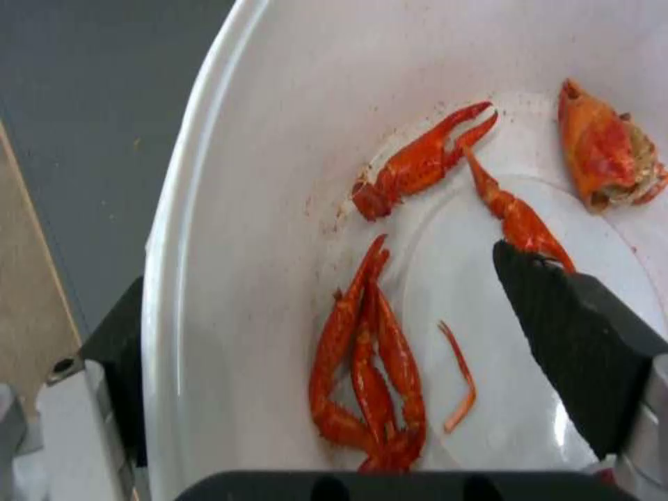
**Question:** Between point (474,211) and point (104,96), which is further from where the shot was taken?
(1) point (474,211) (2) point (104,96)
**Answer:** (2) point (104,96)

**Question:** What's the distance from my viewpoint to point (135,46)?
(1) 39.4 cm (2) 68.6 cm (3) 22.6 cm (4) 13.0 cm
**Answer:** (3) 22.6 cm

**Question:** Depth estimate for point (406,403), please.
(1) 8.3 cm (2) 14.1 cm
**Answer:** (2) 14.1 cm

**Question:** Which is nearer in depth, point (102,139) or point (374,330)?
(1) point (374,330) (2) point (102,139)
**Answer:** (1) point (374,330)

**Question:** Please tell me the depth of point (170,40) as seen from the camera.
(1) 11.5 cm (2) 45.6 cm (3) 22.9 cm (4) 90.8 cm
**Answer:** (3) 22.9 cm

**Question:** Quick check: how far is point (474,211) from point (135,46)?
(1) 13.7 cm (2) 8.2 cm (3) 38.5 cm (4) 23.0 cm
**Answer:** (4) 23.0 cm

